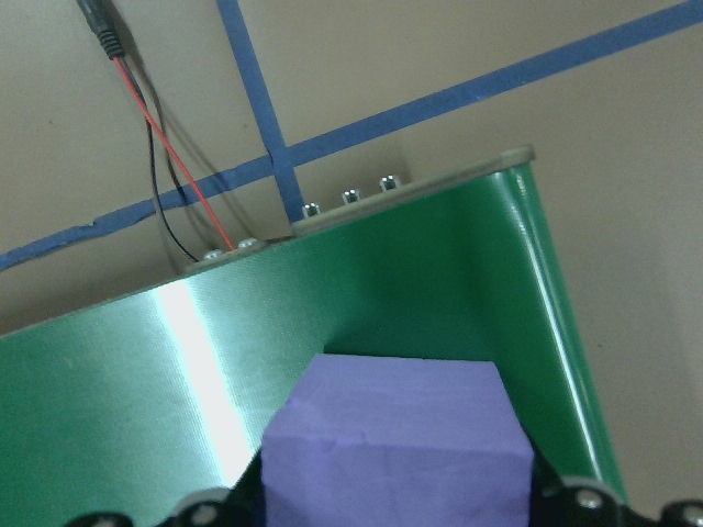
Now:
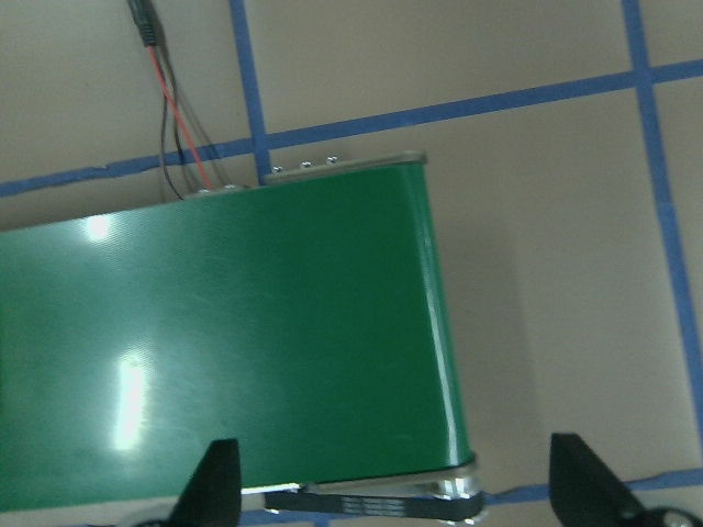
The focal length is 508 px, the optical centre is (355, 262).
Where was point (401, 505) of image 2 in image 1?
out of view
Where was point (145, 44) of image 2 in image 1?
[110, 56]
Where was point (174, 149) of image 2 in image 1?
[171, 188]
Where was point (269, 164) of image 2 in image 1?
[297, 186]
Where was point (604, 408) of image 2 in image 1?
out of view
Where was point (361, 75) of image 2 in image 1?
[403, 40]
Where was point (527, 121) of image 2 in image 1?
[659, 62]
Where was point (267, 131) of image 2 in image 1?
[287, 142]
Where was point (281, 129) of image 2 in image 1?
[305, 136]
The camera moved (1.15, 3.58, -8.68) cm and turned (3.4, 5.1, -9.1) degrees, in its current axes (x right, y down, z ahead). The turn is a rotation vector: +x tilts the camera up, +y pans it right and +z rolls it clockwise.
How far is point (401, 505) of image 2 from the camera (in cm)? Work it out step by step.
Same point in image 1: out of view, so can't triangulate
Depth ≈ 25.3 cm
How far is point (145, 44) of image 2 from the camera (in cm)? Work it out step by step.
Same point in image 1: (110, 56)
Lens distortion: small
Without the rotation = (110, 56) rotated by (-3.4, -5.1, 9.1) degrees = (94, 42)
Disparity in x = 94 - 145 = -51 px
Pixels from centre = 94 - 355 = -261 px
Depth = (focal length × move right - pixels from centre × move ahead) / disparity = (508 × 1.15 - (-261) × (-8.68)) / (-51) = (584.2 - 2265.48) / (-51) = -1681.28 / (-51) = 33.0 cm
